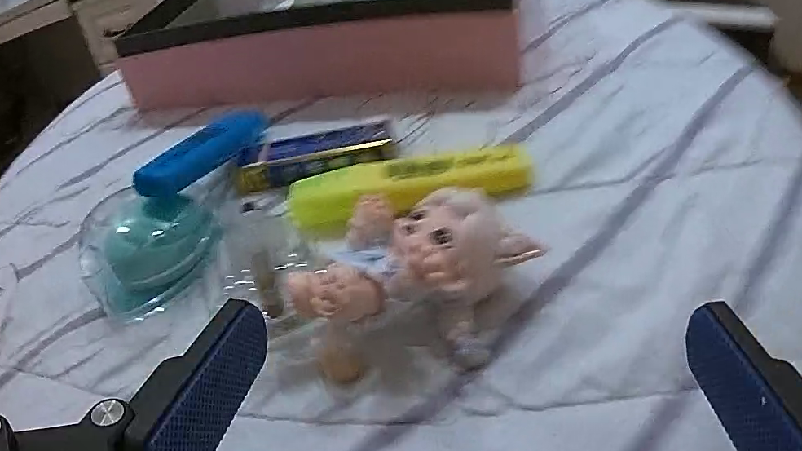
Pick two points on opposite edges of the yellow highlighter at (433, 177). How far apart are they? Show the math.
Physical size: about 10.4 cm
Edges: (289, 209), (530, 157)
Size in pixels = sqrt((530 - 289)^2 + (209 - 157)^2) = 247 px
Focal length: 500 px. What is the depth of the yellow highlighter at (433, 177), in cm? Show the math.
Depth = focal length * physical size / size in pixels = 500 * 10.4 / 247 = 21.1 cm
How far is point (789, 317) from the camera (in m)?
0.141
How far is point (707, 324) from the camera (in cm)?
9.8
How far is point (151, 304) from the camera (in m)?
0.170
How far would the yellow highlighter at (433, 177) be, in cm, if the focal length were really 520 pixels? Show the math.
Depth = focal length * physical size / size in pixels = 520 * 10.4 / 247 = 21.9 cm
